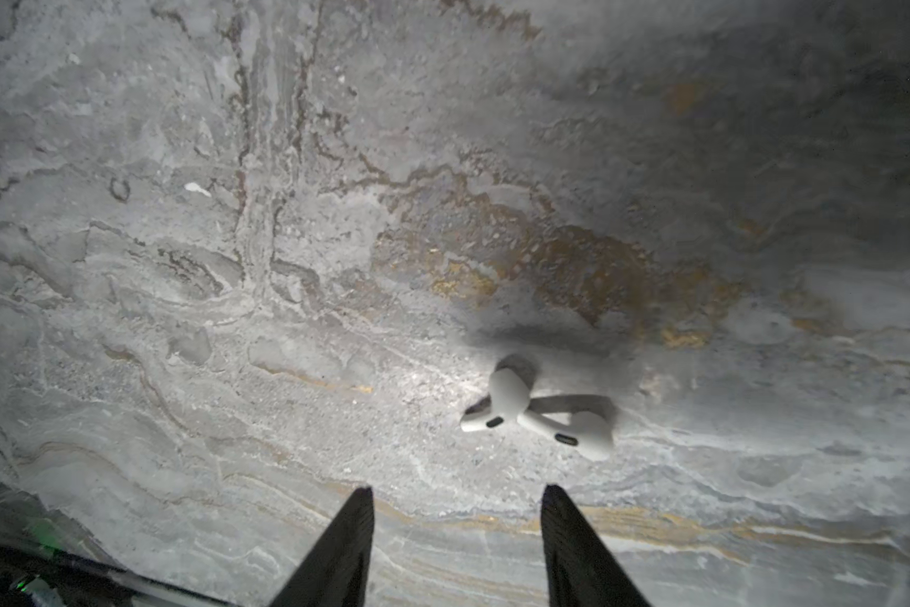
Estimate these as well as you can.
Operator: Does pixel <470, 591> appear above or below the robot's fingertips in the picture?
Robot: Below
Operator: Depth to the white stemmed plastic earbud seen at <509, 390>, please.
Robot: 0.130 m
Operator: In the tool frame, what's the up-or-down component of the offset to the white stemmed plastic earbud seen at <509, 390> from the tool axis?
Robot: Up: 0.004 m
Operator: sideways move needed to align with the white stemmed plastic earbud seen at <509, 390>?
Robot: Right: 0.017 m
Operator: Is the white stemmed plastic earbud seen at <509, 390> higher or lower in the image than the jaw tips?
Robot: Higher
